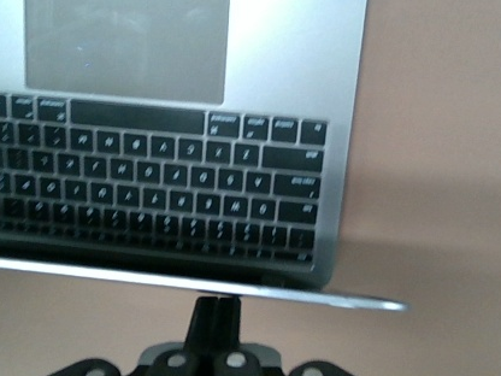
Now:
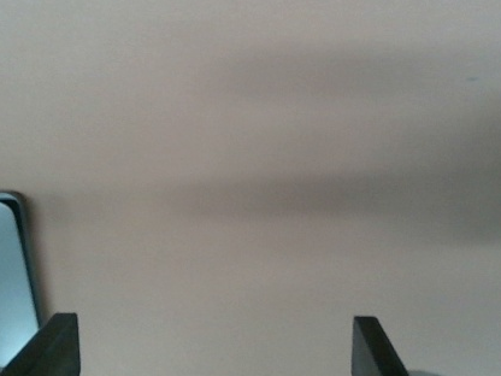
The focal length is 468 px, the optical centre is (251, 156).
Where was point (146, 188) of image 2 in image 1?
out of view
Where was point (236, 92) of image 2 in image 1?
out of view
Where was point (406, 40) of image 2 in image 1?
out of view
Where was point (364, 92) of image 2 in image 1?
out of view
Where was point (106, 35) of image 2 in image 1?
out of view
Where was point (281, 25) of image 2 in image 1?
out of view
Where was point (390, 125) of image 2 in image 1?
out of view
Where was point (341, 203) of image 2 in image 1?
out of view
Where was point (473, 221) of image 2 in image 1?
out of view
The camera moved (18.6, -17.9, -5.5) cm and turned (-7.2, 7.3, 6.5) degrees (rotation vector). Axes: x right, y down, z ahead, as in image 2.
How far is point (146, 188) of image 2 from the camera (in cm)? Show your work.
Same point in image 1: out of view, so can't triangulate
Depth ≈ 34.3 cm
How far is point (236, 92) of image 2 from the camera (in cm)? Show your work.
Same point in image 1: out of view, so can't triangulate
Depth ≈ 32.5 cm
